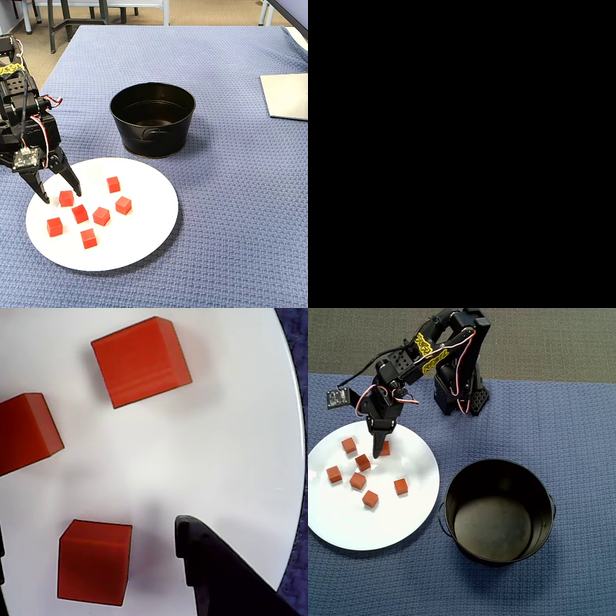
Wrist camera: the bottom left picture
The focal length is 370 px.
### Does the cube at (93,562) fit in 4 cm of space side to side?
yes

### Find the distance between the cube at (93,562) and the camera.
~0.114 m

